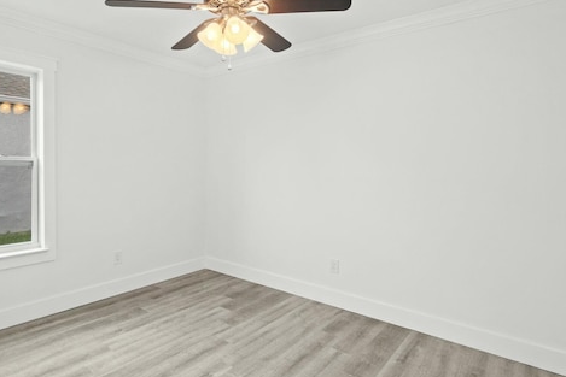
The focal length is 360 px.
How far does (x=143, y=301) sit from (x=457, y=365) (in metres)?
2.64

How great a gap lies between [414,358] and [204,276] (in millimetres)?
2407

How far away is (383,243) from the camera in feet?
10.8

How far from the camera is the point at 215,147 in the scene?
4420mm

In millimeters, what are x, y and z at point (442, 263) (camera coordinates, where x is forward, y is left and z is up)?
(3032, -1229, -577)

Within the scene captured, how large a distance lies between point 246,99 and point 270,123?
0.45m

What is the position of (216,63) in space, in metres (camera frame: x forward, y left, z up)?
(4.16, 0.79, 1.48)

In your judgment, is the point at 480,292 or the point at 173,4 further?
the point at 480,292

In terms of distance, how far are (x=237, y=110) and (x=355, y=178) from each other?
164 cm

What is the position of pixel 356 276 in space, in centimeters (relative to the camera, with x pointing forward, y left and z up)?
(345, -65, -79)

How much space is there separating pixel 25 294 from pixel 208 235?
2.06 meters

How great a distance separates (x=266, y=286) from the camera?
13.2 feet

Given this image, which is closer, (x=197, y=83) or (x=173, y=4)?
(x=173, y=4)

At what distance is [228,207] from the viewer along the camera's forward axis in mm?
4345

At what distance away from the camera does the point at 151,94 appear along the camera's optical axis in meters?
3.79

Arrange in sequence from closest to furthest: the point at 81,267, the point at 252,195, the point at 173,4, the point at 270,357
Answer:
1. the point at 173,4
2. the point at 270,357
3. the point at 81,267
4. the point at 252,195

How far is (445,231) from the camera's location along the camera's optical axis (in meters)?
3.00

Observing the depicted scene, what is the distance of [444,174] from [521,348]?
1289 millimetres

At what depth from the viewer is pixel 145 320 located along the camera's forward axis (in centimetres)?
305

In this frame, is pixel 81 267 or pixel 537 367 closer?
pixel 537 367

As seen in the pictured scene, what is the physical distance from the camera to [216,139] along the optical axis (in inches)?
173

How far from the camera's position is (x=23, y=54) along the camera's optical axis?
275 cm

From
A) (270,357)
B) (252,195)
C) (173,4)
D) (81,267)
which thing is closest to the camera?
(173,4)
